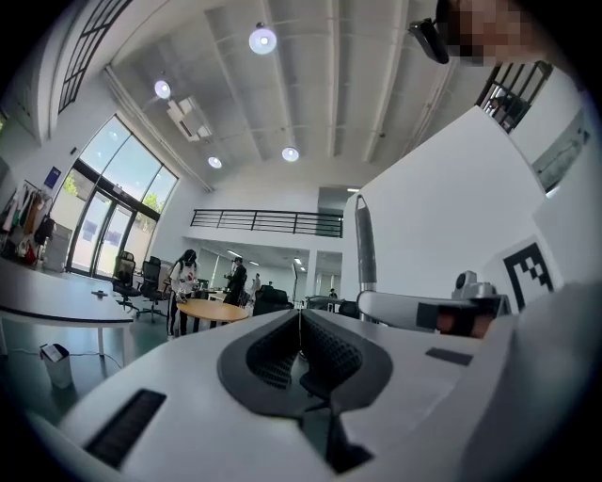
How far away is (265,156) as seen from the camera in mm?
5962

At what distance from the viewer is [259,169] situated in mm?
6137

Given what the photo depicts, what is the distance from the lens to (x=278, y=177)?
590.1cm

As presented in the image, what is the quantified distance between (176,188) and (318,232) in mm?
6171

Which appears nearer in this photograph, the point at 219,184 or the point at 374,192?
the point at 374,192

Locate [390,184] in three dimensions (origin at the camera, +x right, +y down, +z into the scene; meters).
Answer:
(1.058, -0.624, 1.422)

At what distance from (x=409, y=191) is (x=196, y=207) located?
7.681m

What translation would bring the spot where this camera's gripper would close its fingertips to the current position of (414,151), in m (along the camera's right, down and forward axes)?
(0.982, -0.810, 0.799)

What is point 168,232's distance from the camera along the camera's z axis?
14.980 feet

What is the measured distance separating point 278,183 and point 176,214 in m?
4.608

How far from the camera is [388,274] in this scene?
136.5 cm

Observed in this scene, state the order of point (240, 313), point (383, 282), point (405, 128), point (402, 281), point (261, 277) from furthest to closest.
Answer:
point (261, 277)
point (405, 128)
point (240, 313)
point (383, 282)
point (402, 281)

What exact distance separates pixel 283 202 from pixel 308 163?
7.469ft

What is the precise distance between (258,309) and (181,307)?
3.340 ft

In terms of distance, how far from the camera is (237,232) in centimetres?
504.5

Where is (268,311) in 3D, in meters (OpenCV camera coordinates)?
(-0.409, 0.967, 1.760)

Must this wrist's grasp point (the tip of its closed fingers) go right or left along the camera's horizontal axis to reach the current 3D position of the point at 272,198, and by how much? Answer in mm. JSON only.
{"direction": "left", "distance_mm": 1106}

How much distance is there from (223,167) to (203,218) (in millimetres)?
2955

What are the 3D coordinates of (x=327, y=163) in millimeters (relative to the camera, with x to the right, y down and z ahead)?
(1277, -3382, 5859)

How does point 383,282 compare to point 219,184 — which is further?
point 219,184

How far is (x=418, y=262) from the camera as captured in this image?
35.14 inches

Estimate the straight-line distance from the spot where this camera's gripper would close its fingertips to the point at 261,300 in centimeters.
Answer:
195.5

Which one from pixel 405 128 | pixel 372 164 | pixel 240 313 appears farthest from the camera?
pixel 372 164

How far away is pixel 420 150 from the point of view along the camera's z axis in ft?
2.693

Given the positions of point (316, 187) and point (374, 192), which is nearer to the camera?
point (374, 192)

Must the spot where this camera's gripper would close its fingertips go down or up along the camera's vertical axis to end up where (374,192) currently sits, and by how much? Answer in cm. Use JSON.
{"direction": "up", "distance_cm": 75.1}

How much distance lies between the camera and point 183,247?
5328mm
